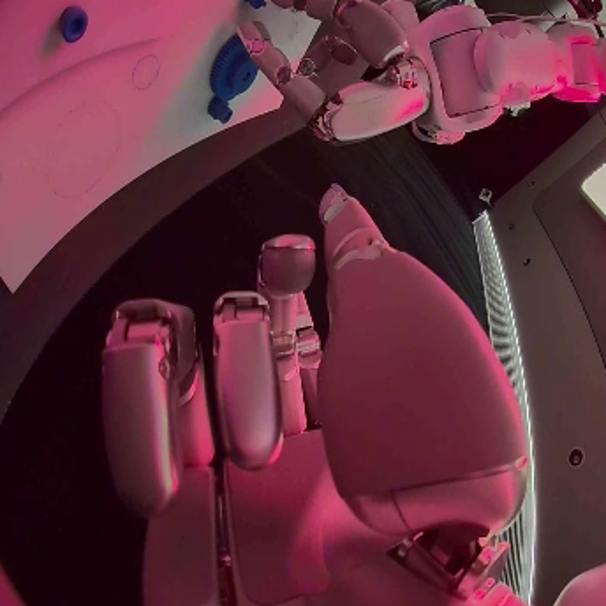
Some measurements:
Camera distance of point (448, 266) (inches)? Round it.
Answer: It's 56 in away.
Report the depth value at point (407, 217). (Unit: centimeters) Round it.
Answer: About 131 cm from the camera.
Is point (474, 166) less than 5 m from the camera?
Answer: yes
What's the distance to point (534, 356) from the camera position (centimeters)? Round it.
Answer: The camera is 106 cm from point (534, 356).
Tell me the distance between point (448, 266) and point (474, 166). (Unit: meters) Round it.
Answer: About 1.66 m apart.
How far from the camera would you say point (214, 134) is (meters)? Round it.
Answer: 0.27 m.
